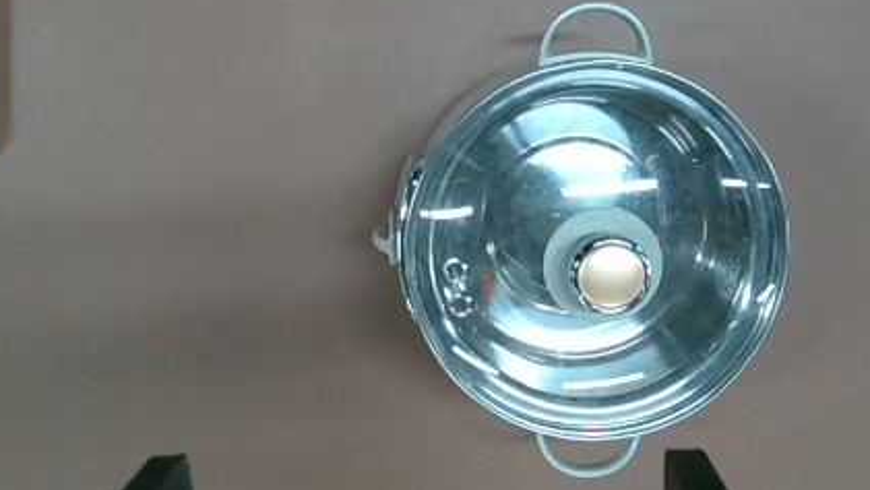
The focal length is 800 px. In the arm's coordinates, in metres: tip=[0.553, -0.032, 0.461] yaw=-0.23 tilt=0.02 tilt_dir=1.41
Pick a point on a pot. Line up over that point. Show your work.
Pot: pixel (585, 234)
Spot straight below the gripper: (462, 208)
Error right in the image ≈ 0.072 m
Error up in the image ≈ -0.003 m
Image right, in the arm's axes = (cos(yaw), sin(yaw)) = (cos(-0.23), sin(-0.23)) = (0.974, -0.228)
Image up, in the arm's axes = (-sin(yaw), cos(yaw)) = (0.228, 0.974)
Move = error right * image right + error up * image up = 0.072 * (0.974, -0.228) + (-0.003) * (0.228, 0.974) = (0.069, -0.019) m
Goal = tip + move = (0.553, -0.032) + (0.069, -0.019) = (0.622, -0.051) m
Length of the move = sqrt(0.069^2 + (-0.019)^2) = 0.072 m
Already lined up (within 0.02 m)? 0.072 >= 0.02, so no
